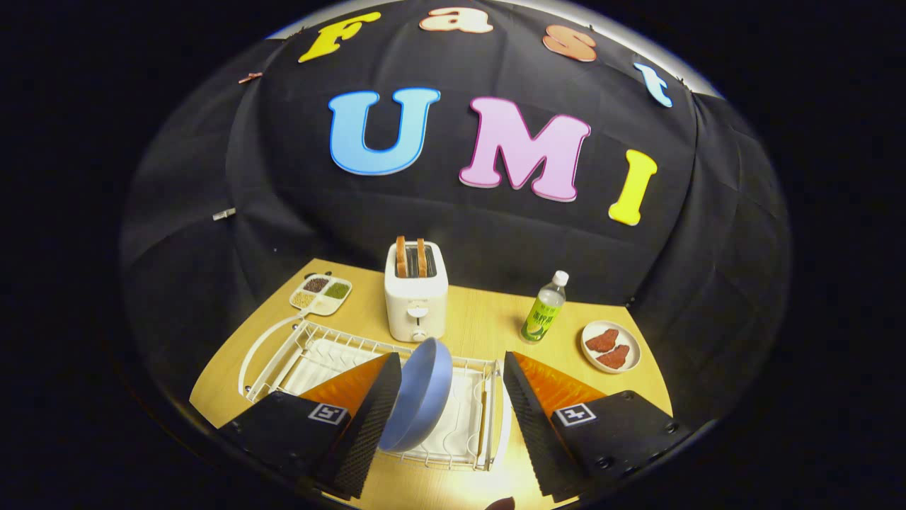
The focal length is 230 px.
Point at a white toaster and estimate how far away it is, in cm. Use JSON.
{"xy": [416, 295], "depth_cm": 39.4}
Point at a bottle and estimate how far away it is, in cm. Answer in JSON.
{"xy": [552, 295], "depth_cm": 43.7}
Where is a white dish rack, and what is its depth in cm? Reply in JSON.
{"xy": [322, 351], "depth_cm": 37.9}
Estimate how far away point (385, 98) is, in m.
0.445
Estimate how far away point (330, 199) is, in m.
0.616
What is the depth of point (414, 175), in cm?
58.1
